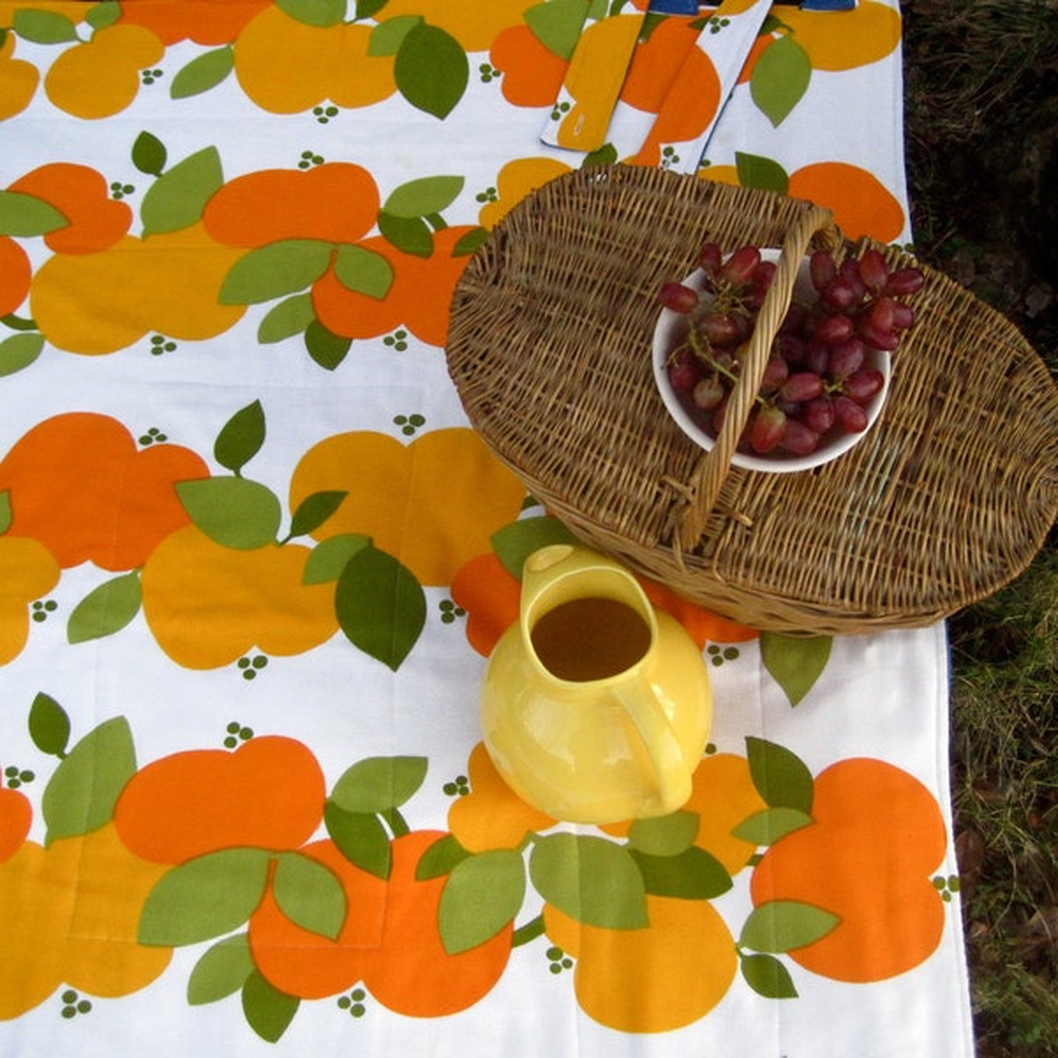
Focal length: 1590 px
Before I do anything, I need to know how wide the bunch of red grapes is. (Unit: millimeters) A rough figure will do. Number only.

130

Estimate the camera's range to the yellow ceramic pitcher. (Unit: millimeters) A rough figure will do. Number only.

926

how wide would u say the yellow ceramic pitcher is
(Unit: millimeters) A rough figure will do. Number only.

173

How wide is the white ceramic bowl, so I know how far to open the claw? (Unit: millimeters) A rough figure will do. Number only.

142

Length of the straight line joining the yellow ceramic pitcher at column 595, row 695 and the white ceramic bowl at column 697, row 418? (Unit: millimeters) A rough figure will do. Number only.

197

